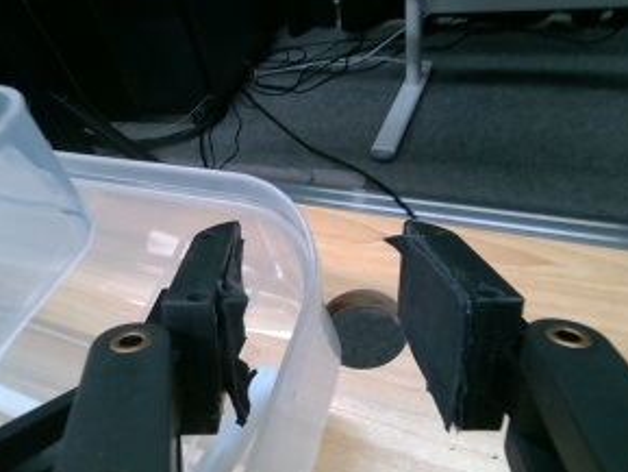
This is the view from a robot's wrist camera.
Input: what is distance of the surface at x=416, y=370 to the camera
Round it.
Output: 24 cm
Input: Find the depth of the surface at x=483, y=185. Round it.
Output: 126 cm
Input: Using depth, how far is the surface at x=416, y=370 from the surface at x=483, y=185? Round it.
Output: 111 cm
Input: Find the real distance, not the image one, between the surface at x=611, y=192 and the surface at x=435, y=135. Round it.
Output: 47 cm
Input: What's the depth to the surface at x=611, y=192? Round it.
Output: 118 cm
